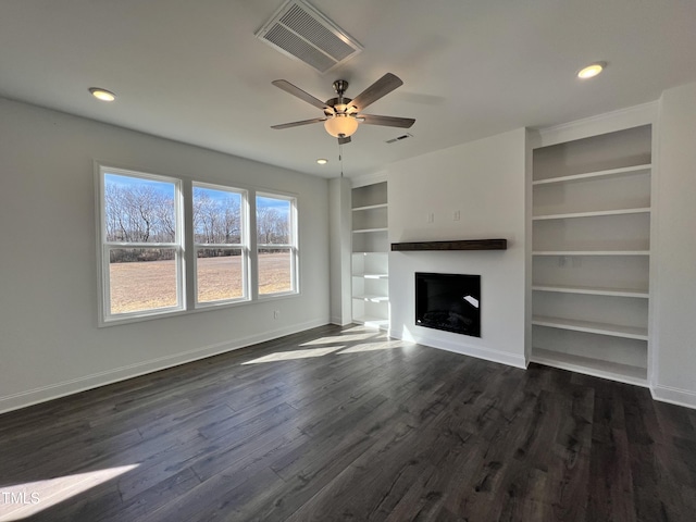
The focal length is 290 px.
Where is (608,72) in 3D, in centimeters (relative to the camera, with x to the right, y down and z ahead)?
(197, -142, 217)

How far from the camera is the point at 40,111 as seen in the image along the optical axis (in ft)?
8.56

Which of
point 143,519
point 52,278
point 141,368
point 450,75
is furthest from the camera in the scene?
point 141,368

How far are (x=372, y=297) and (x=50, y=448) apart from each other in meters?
4.11

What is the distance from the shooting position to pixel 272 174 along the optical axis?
4461 millimetres

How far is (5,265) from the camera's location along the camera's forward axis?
2471 millimetres

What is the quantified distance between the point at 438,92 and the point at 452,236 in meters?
1.85

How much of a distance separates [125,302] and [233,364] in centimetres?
136

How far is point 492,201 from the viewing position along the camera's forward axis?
3.44 m

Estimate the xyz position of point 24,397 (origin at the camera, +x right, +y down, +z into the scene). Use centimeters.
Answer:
(-289, 122, 256)

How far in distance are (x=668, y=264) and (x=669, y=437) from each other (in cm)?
141

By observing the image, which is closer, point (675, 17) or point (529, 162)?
point (675, 17)

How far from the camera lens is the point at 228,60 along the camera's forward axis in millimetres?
1973

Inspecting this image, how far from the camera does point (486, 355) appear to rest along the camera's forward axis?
11.6ft

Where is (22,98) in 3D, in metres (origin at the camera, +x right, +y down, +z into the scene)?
(-2.77, -1.39, 2.45)

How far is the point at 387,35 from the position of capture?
176 centimetres

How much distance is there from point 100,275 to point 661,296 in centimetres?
535

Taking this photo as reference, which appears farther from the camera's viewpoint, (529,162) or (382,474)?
(529,162)

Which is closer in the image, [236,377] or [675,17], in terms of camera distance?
[675,17]

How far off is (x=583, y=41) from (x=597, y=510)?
2.73 m

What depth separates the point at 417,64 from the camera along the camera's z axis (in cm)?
204

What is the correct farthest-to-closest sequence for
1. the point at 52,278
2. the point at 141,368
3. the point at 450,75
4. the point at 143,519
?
the point at 141,368 > the point at 52,278 > the point at 450,75 > the point at 143,519

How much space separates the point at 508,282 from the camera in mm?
3336
